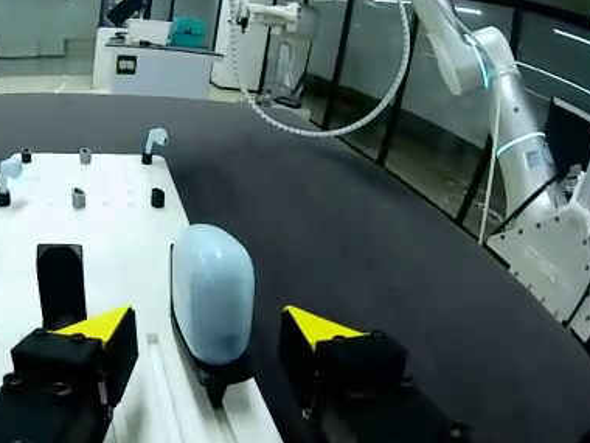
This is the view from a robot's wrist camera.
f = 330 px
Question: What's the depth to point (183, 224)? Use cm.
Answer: 22.8 centimeters

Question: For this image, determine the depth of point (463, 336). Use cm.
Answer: 19.9 centimeters

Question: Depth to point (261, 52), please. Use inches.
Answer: 148.1 inches

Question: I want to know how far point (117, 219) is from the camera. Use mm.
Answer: 207 millimeters

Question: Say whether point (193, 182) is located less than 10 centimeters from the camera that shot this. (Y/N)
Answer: N

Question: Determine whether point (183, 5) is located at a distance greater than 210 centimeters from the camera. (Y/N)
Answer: Y

